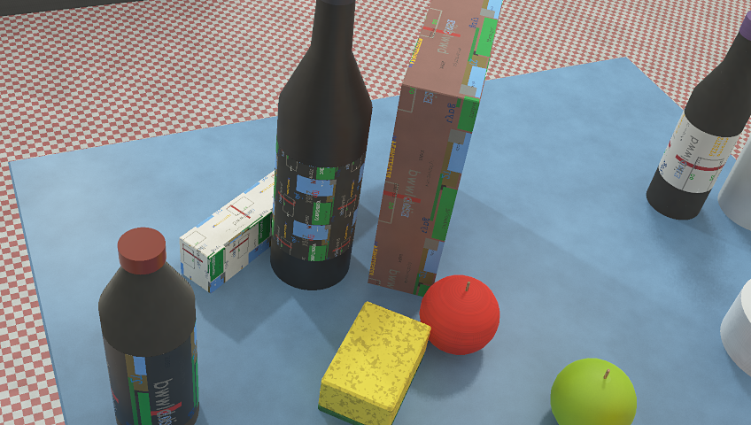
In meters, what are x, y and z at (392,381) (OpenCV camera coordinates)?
(0.014, 0.134, 0.678)

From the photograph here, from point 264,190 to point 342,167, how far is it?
14.1 centimetres

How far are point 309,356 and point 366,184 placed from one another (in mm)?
233

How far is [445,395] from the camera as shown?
0.723m

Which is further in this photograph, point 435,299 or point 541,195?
point 541,195

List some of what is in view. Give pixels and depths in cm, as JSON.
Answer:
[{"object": "bottle", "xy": [150, 336], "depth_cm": 56.6}, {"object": "sponge", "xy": [374, 367], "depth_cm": 68.5}]

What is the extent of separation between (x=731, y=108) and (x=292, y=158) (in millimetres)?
436

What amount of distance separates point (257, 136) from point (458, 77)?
33.8cm

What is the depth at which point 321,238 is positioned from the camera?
743mm

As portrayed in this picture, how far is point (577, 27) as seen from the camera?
2511mm

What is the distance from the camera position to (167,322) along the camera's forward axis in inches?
22.41

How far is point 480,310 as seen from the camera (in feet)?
2.354

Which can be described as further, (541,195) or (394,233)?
(541,195)

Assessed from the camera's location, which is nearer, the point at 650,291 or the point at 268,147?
the point at 650,291

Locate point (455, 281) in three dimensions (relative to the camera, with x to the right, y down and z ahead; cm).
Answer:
(6.9, 5.9, 73.4)

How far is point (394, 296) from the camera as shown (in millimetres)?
796

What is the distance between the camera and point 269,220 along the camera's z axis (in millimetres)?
795

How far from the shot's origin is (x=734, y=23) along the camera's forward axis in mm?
2646
